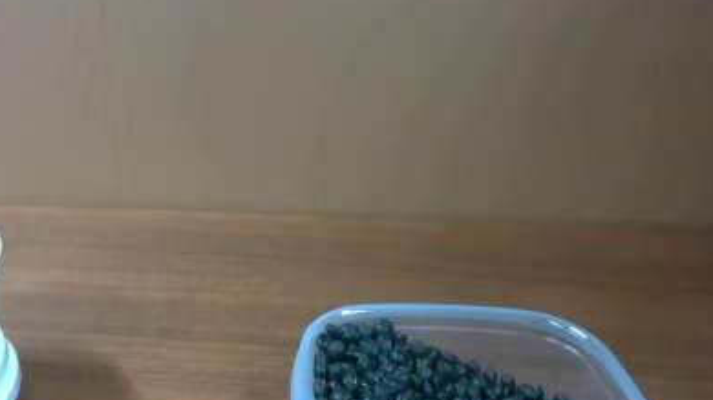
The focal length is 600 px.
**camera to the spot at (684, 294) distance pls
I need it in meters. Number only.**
0.529

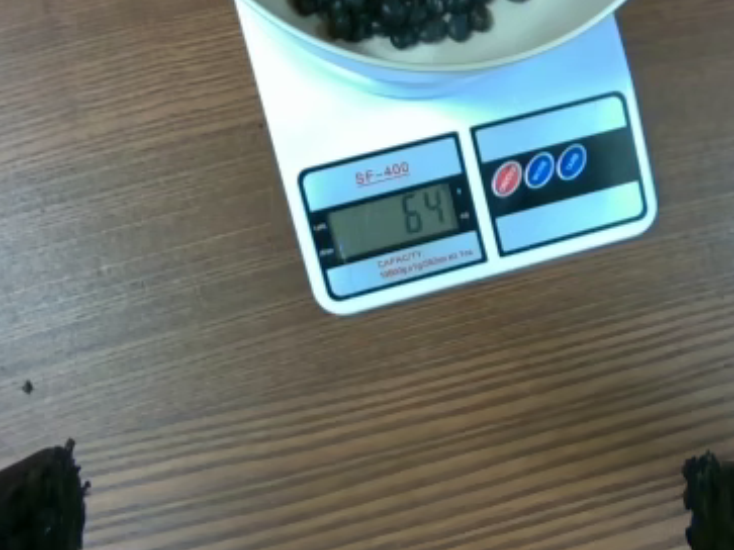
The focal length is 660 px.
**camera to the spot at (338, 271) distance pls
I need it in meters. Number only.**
0.271

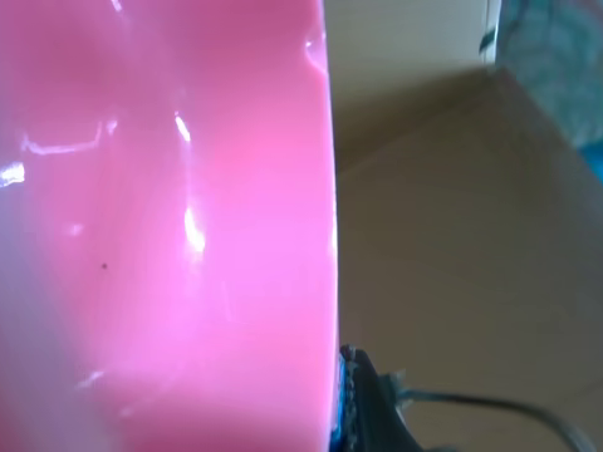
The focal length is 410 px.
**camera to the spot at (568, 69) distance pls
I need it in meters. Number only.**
1.848

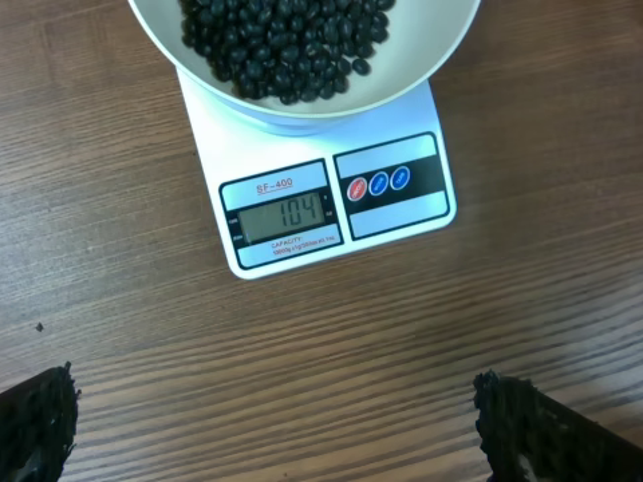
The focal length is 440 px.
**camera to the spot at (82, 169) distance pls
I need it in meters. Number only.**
0.268

